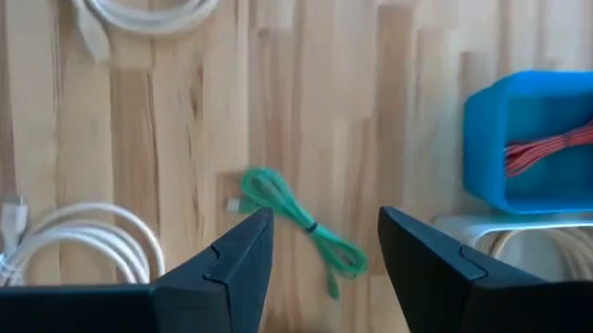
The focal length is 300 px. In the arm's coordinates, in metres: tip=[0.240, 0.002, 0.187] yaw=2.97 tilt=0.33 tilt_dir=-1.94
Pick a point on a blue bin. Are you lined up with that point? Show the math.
Blue bin: at (534, 105)
Where the gripper would land: (299, 177)
Offset right in the image ~ 0.251 m
Offset up in the image ~ 0.077 m
Image right, in the arm's axes = (cos(yaw), sin(yaw)) = (cos(2.97), sin(2.97)) = (-0.985, 0.171)
Image up, in the arm's axes = (-sin(yaw), cos(yaw)) = (-0.171, -0.985)
Move = offset right * image right + offset up * image up = 0.251 * (-0.985, 0.171) + 0.077 * (-0.171, -0.985) = (-0.260, -0.033) m
New position = tip + move = (0.240, 0.002) + (-0.260, -0.033) = (-0.020, -0.031) m
Distance to move = sqrt((-0.260)**2 + (-0.033)**2) = 0.262 m
Lined up (within 0.02 m)? 0.262 >= 0.02, so no
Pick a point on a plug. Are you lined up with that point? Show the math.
Plug: at (15, 208)
Where the gripper would land: (299, 177)
Offset right in the image ~ -0.278 m
Offset up in the image ~ -0.030 m
Image right, in the arm's axes = (cos(yaw), sin(yaw)) = (cos(2.97), sin(2.97)) = (-0.985, 0.171)
Image up, in the arm's axes = (-sin(yaw), cos(yaw)) = (-0.171, -0.985)
Move = offset right * image right + offset up * image up = -0.278 * (-0.985, 0.171) + (-0.030) * (-0.171, -0.985) = (0.279, -0.018) m
New position = tip + move = (0.240, 0.002) + (0.279, -0.018) = (0.519, -0.016) m
Distance to move = sqrt(0.279**2 + (-0.018)**2) = 0.280 m
Lined up (within 0.02 m)? 0.280 >= 0.02, so no
